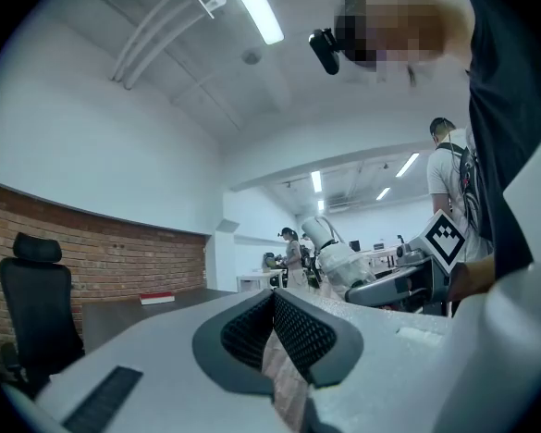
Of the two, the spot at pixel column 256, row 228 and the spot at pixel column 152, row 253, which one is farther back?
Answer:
The spot at pixel column 256, row 228.
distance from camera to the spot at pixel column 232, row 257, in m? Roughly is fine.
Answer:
2.1 m.
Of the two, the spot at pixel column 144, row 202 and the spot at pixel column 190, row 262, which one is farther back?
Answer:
The spot at pixel column 190, row 262.
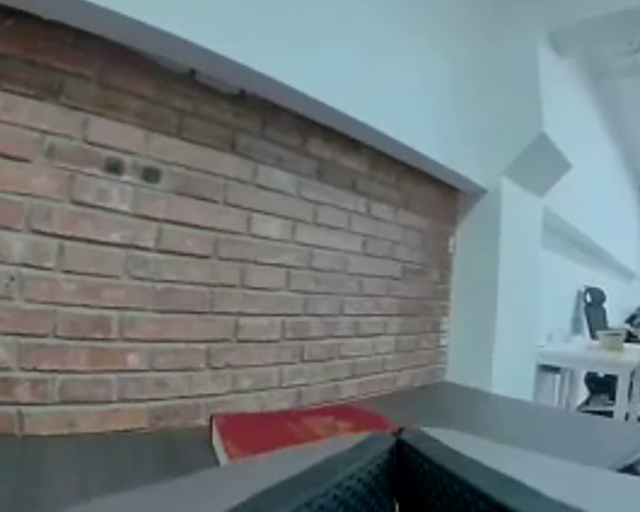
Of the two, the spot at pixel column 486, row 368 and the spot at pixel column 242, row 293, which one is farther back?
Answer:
The spot at pixel column 486, row 368.
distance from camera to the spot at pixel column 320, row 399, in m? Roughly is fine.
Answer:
1.0 m.
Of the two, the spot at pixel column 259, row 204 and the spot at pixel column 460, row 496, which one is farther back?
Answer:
The spot at pixel column 259, row 204.
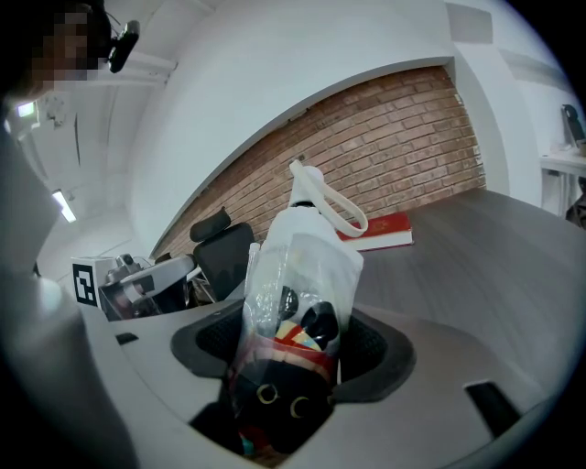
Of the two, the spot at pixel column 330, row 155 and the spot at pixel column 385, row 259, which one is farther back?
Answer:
The spot at pixel column 330, row 155.
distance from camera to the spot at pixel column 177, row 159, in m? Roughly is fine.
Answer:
1.0 m.
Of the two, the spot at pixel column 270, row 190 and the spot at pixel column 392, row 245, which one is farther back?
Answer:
The spot at pixel column 270, row 190.
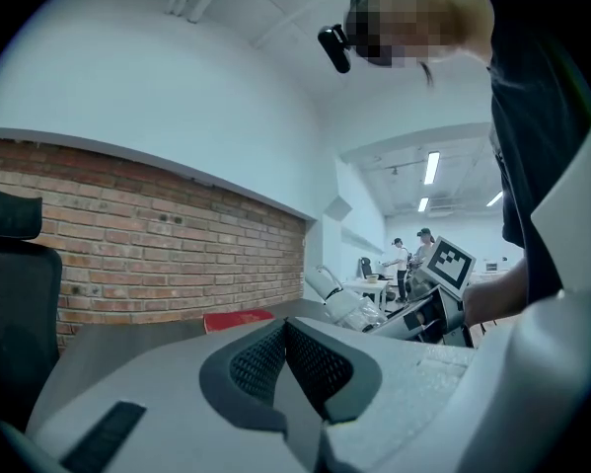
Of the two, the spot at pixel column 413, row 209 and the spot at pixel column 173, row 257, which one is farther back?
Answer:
The spot at pixel column 413, row 209.
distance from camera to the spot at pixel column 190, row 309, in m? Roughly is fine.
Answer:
0.6 m.
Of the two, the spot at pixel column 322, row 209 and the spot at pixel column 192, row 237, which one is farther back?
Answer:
The spot at pixel column 322, row 209.
